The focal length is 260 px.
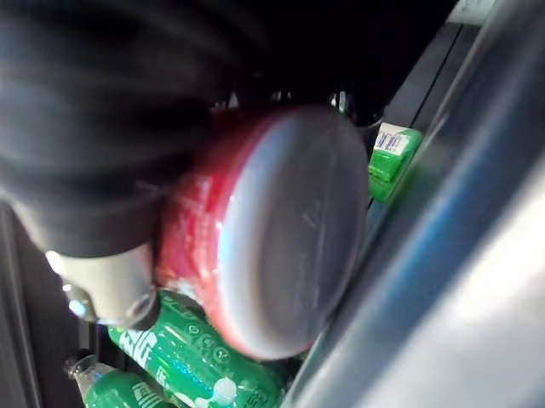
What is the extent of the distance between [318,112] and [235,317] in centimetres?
5.5

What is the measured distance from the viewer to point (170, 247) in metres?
0.07

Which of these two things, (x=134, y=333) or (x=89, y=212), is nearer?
(x=89, y=212)

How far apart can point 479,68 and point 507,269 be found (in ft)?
0.18

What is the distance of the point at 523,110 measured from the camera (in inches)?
1.69

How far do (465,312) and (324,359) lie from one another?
0.04 metres

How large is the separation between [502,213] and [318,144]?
38mm

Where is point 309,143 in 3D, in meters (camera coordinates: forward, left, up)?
(0.063, -0.011, 0.017)

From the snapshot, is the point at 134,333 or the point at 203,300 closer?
the point at 203,300

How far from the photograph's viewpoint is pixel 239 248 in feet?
0.19

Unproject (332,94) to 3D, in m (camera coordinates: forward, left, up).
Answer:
(0.077, -0.020, 0.036)

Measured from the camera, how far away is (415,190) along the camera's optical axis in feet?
0.23

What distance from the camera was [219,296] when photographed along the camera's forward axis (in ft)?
0.20

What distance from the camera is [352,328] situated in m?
0.07

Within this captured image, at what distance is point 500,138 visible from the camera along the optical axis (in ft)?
0.15

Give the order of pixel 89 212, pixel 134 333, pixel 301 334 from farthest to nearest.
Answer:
1. pixel 134 333
2. pixel 301 334
3. pixel 89 212

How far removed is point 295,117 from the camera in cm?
6.1
